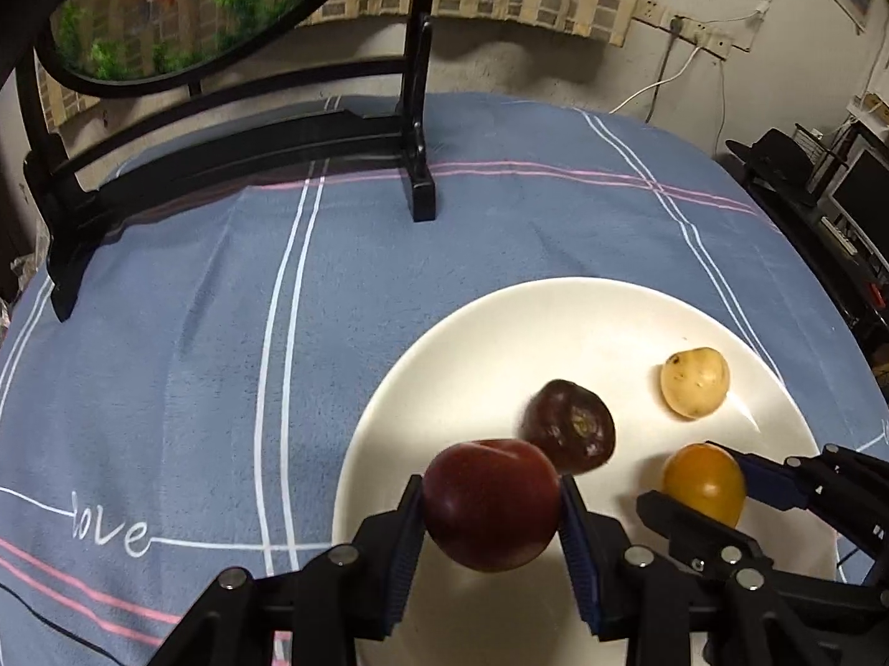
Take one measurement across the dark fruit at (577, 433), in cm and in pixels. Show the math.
Real span ≈ 4.3 cm
Edges: (535, 394), (607, 460)
Span in pixels = √((607 - 535)² + (460 - 394)²) = 98 px
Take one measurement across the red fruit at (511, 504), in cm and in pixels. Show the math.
Real span ≈ 3.9 cm
Edges: (424, 509), (560, 502)
Span in pixels = √((560 - 424)² + (509 - 502)²) = 136 px
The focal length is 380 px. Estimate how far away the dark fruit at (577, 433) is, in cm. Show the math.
Distance from the camera = focal length · real span / span in pixels = 380 · 4.3 / 98 = 16.7 cm
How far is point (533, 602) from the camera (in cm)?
13.9
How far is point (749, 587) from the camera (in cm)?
6.0
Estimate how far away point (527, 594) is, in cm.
14.0
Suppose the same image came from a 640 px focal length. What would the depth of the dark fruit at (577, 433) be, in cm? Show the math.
Distance from the camera = focal length · real span / span in pixels = 640 · 4.3 / 98 = 28.1 cm
